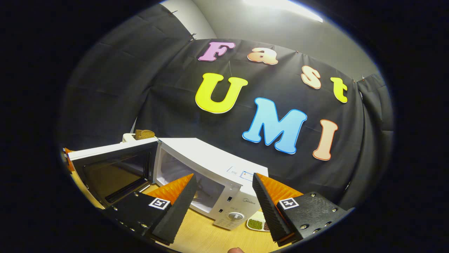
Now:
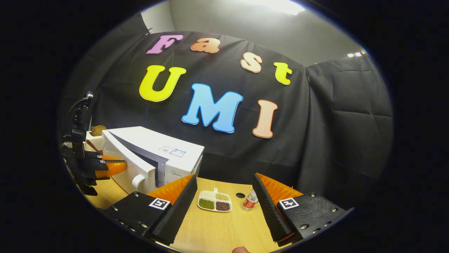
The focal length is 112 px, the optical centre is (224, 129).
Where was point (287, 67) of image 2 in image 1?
[342, 83]
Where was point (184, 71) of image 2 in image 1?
[246, 82]
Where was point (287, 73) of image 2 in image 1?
[344, 90]
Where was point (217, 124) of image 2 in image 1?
[279, 144]
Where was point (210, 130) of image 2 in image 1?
[271, 150]
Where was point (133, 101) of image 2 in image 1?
[186, 109]
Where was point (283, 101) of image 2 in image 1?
[342, 120]
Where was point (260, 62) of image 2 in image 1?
[318, 77]
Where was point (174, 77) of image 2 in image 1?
[235, 89]
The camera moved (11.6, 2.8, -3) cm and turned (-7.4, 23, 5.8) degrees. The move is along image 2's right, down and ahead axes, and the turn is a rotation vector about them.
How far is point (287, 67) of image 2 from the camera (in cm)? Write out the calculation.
Match in image 1: (342, 83)
Lens distortion: too large to triangulate
Depth ≈ 77.1 cm
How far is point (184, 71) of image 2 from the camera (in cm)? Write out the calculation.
Match in image 1: (246, 82)
Lens distortion: too large to triangulate
Depth ≈ 64.9 cm
